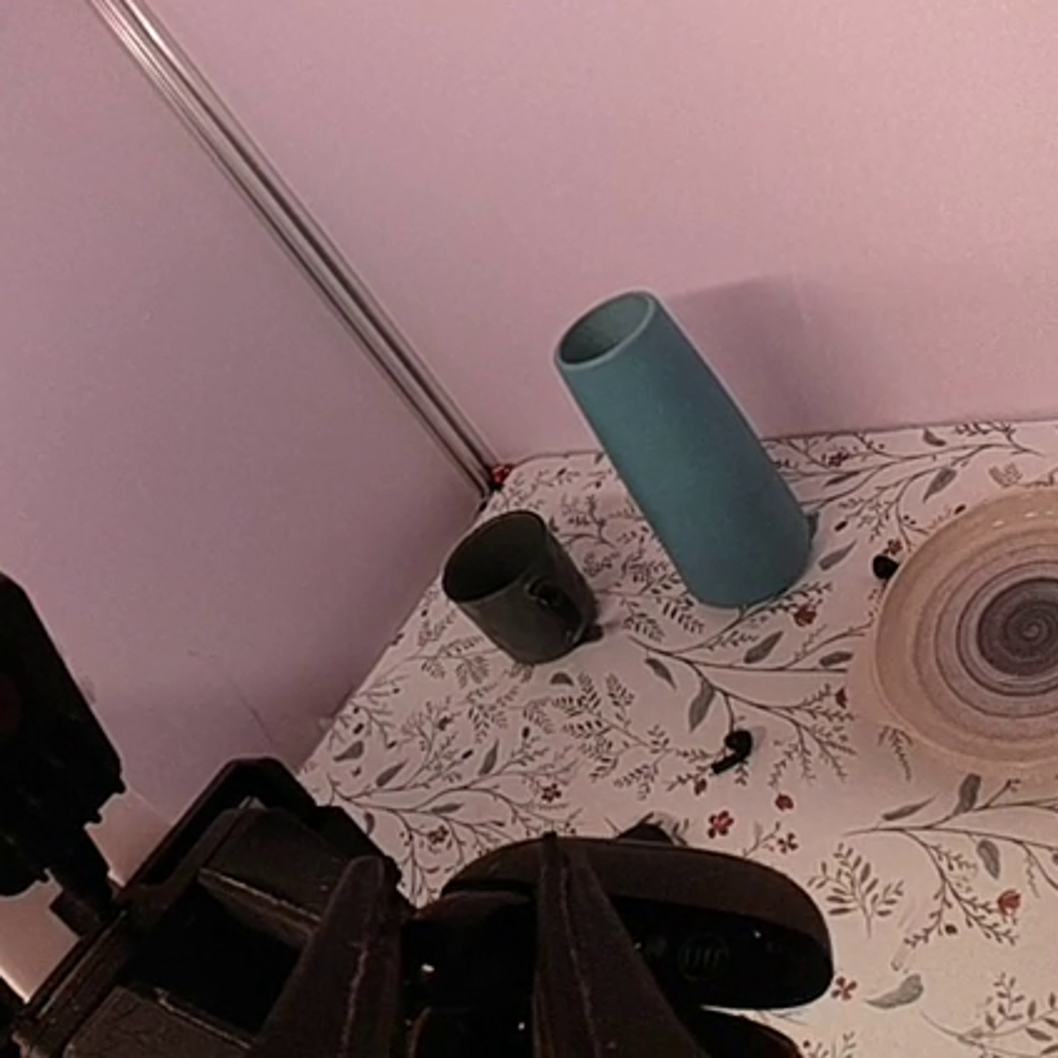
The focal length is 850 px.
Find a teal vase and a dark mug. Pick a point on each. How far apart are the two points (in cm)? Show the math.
Teal vase: at (679, 440), depth ≈ 48.6 cm
Dark mug: at (512, 577), depth ≈ 64.0 cm
Gap in the image plane ≈ 13.4 cm
Depth gap = 64.0 − 48.6 = 15.4 cm
Distance = √(gap in the image plane² + depth gap²) = √(13.4² + 15.4²) = 20.4 cm
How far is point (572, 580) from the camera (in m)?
0.613
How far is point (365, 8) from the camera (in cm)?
57.8
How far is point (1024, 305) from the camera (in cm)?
45.3
